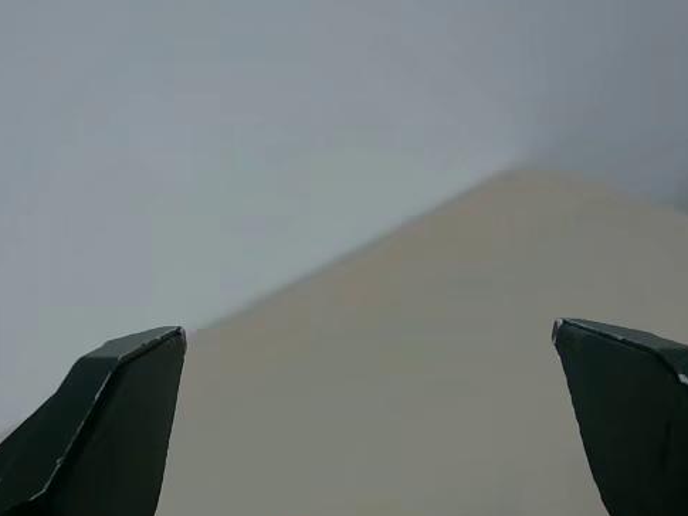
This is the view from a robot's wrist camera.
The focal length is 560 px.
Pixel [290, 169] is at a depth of 60 centimetres.
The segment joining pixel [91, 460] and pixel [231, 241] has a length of 56 centimetres.
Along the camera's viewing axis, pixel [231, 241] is 61 centimetres out.
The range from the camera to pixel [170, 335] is 10 centimetres.
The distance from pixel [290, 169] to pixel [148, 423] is 54 centimetres.
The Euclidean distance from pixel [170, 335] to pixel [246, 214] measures 52 centimetres.
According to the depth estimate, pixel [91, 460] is 6 centimetres from the camera.
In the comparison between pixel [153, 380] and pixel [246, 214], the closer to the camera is pixel [153, 380].
